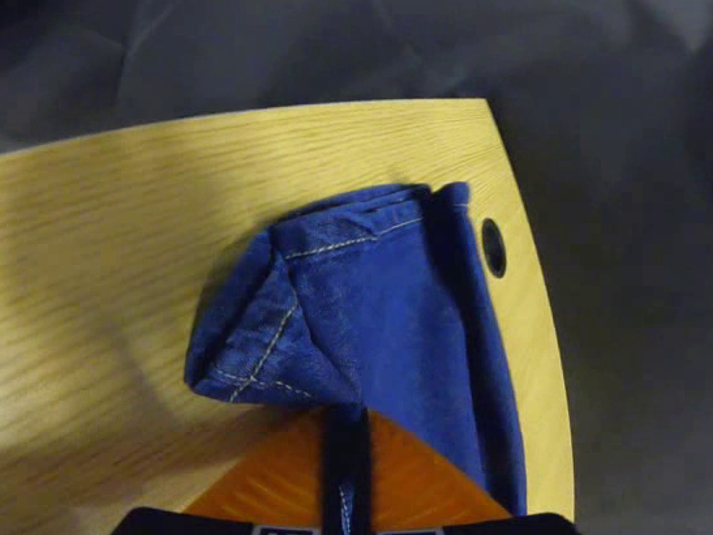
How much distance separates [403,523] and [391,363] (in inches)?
4.21

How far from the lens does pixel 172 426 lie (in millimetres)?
110

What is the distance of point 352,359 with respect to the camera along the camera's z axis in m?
0.156

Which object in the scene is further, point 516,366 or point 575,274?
point 575,274

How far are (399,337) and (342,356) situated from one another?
4.7 centimetres

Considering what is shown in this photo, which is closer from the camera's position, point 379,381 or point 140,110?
point 379,381

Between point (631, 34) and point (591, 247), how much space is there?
0.272 meters

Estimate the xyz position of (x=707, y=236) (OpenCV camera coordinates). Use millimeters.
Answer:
(363, -29, 318)

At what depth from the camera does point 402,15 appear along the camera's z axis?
0.370m

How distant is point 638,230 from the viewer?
14.80 inches

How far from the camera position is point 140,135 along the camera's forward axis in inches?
4.60

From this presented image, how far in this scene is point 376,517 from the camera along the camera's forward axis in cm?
7.8

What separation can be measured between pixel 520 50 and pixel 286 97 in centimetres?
28.9

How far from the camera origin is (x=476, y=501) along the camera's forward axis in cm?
8.2

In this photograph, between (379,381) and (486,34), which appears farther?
(486,34)

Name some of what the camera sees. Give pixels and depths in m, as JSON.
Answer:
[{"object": "wooden table", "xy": [37, 260], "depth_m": 0.088}, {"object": "jeans", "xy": [377, 312], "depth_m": 0.179}]

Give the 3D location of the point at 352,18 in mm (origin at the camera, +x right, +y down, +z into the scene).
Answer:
(-3, -309, 384)

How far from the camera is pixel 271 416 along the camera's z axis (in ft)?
0.456
